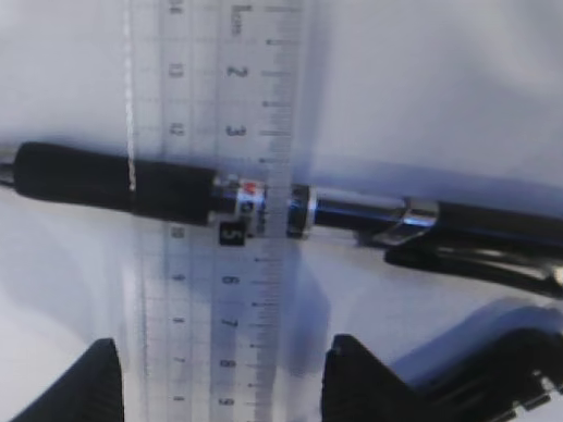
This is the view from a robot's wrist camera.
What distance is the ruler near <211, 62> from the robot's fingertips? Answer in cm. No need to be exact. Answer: ~6 cm
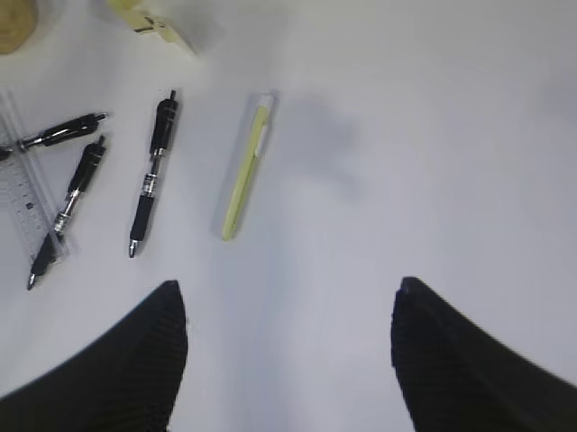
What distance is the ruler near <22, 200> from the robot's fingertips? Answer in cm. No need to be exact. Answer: ~36 cm
